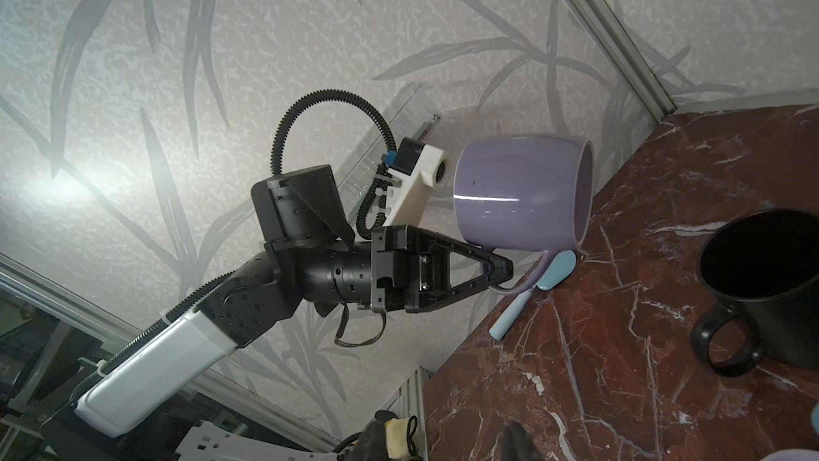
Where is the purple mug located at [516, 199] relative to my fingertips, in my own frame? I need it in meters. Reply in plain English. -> It needs 0.059 m right, 0.018 m up and 0.158 m forward.
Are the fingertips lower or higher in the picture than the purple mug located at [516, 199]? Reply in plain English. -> The fingertips are lower in the picture.
